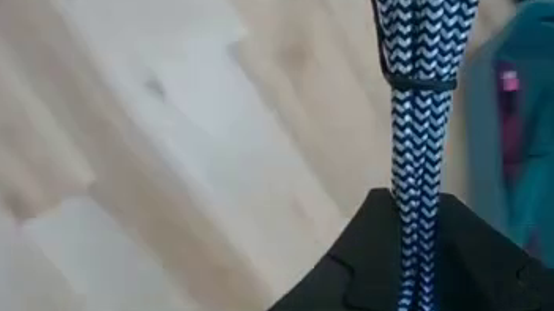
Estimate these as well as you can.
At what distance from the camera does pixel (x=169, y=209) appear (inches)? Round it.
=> 13 inches.
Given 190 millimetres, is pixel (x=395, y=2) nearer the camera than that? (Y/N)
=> Y.
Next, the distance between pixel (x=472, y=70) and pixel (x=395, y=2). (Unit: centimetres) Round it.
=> 33 centimetres.
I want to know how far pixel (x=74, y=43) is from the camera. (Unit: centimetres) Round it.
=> 33 centimetres.
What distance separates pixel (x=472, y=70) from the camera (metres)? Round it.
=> 0.37 metres.
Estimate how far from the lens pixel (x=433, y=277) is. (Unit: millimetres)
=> 88 millimetres.
